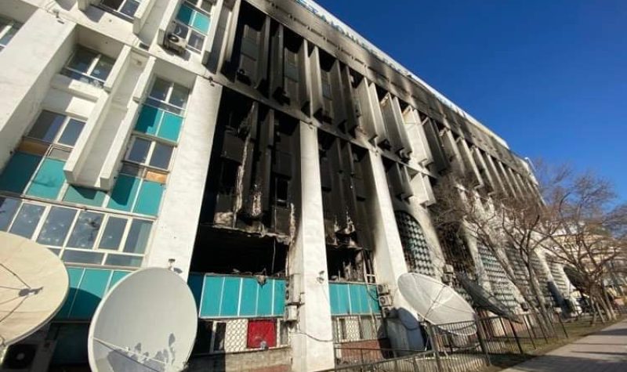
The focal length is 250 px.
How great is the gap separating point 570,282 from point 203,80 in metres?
58.7

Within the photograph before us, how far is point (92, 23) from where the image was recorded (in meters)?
12.6

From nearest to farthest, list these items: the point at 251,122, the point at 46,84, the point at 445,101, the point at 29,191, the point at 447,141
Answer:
the point at 29,191 → the point at 46,84 → the point at 251,122 → the point at 447,141 → the point at 445,101

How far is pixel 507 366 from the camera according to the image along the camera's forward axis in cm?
1071

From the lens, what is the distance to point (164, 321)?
7.36 meters

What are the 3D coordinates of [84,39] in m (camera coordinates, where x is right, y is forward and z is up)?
(-11.76, 12.66, 7.52)

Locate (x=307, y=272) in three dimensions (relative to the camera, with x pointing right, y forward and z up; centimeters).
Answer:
(-31, 1310, -458)

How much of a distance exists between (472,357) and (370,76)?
26481mm

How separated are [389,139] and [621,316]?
3776 cm

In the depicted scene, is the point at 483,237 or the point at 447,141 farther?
the point at 447,141

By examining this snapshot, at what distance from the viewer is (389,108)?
1115 inches

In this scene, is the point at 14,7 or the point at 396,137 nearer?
the point at 14,7

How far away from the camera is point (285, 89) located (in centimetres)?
1919

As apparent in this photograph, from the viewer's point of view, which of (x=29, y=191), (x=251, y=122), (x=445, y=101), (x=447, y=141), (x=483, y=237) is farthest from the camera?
(x=445, y=101)

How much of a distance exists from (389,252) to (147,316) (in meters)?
14.3

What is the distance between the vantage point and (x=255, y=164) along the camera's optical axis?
594 inches

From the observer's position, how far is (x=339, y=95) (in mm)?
22484

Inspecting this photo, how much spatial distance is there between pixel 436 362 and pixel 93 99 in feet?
61.9

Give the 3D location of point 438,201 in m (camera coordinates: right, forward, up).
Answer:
(13.40, 26.45, -1.68)

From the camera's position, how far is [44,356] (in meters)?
7.10

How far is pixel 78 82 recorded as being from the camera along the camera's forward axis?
11.8 metres

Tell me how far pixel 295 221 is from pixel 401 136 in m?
16.7

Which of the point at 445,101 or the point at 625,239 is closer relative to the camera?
the point at 625,239
